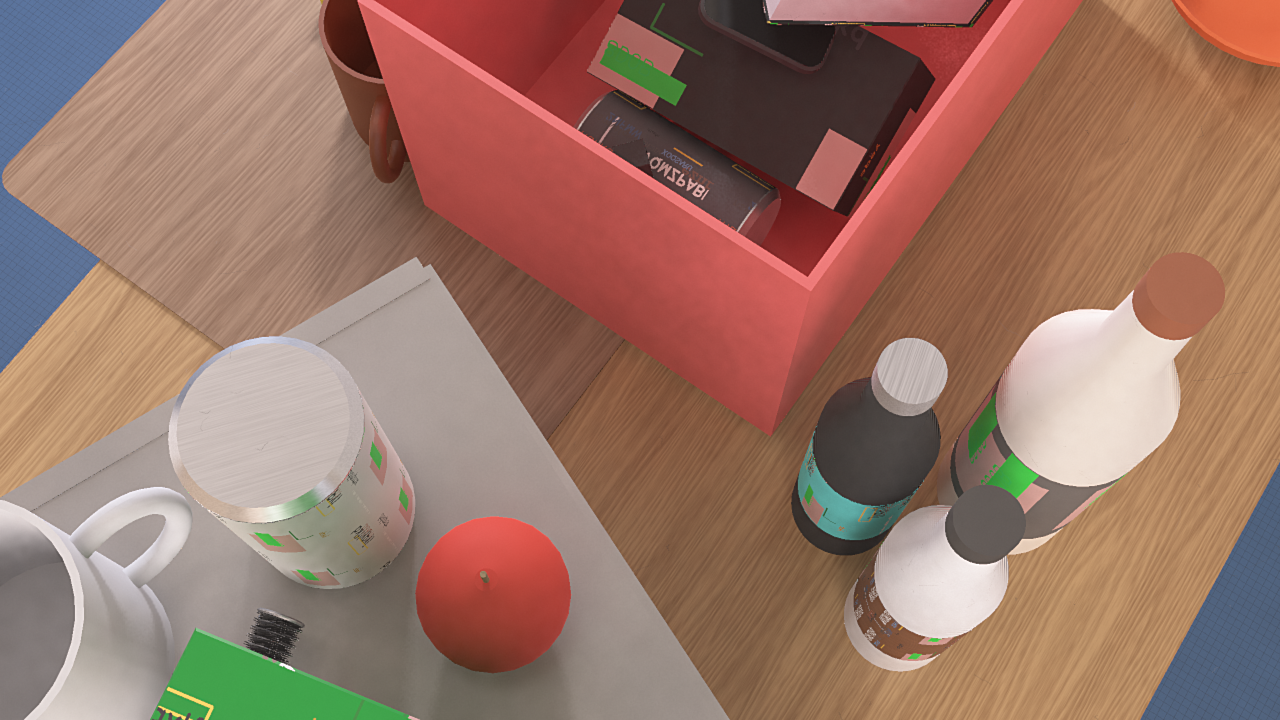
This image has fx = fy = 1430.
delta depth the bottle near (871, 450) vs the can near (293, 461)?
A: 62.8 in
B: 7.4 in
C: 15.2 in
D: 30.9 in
B: 7.4 in
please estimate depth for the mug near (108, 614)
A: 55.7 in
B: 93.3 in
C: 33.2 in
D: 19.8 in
D: 19.8 in
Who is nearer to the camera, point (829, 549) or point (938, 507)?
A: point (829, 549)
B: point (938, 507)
B: point (938, 507)
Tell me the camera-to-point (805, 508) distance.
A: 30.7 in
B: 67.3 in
A: 30.7 in
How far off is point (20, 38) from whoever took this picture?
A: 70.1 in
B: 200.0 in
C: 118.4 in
A: 70.1 in
